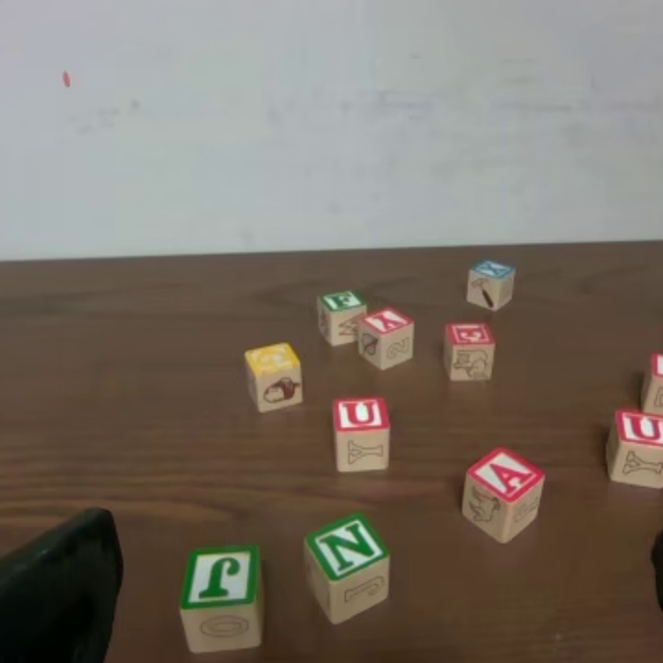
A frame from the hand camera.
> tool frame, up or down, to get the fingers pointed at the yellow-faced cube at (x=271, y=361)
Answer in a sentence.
In the end effector's frame, pointing straight at the yellow-faced cube at (x=271, y=361) requires the gripper to move down.
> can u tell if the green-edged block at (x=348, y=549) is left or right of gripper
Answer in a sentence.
To center on the green-edged block at (x=348, y=549), the arm must translate left.
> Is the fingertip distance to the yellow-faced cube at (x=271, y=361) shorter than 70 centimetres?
Yes.
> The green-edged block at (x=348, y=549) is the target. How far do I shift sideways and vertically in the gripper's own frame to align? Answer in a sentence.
To center the green-edged block at (x=348, y=549) on the tool axis, the gripper moves 1.5 centimetres left and 13.1 centimetres down.
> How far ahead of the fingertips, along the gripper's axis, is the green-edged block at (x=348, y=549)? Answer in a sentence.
Counting only the direction the gripper points, the green-edged block at (x=348, y=549) is ahead of the jaw tips by 12.5 centimetres.
